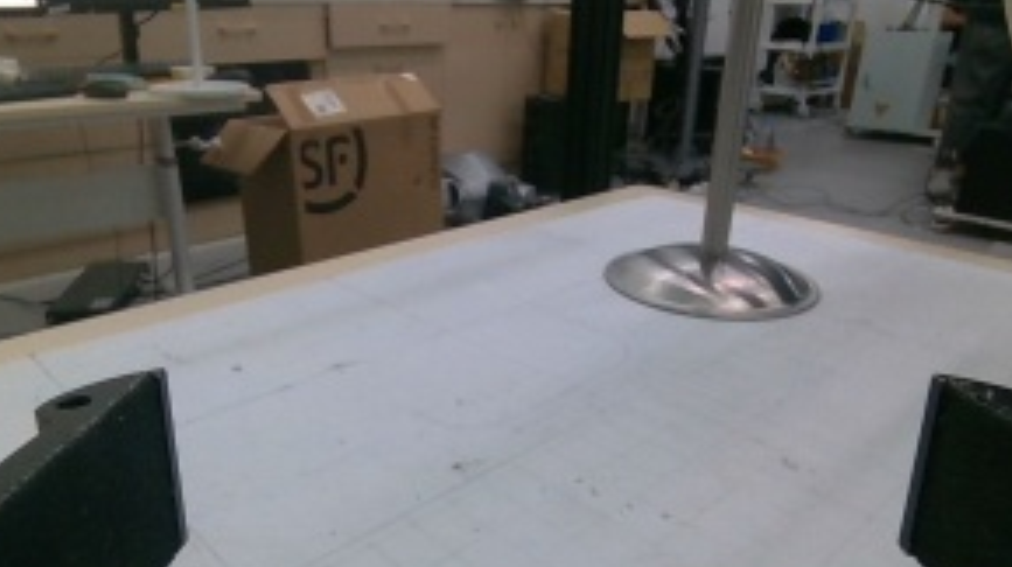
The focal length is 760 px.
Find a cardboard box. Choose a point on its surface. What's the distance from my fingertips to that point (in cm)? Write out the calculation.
Where the fingertips would meet: pixel (535, 403), depth: about 11.2 cm
Cardboard box: pixel (334, 159), depth: about 183.6 cm
Forward = object depth - fingertip depth = 183.6 - 11.2 = 172.4 cm
Right of the fingertips: about -32.0 cm
Down from the fingertips: about -48.9 cm
Straight-line distance = sqrt(forward^2 + right^2 + down^2) = sqrt(172.4^2 + (-32.0)^2 + (-48.9)^2) = 182.0 cm
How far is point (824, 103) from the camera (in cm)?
436.1
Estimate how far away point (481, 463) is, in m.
0.338
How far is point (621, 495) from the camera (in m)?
0.318
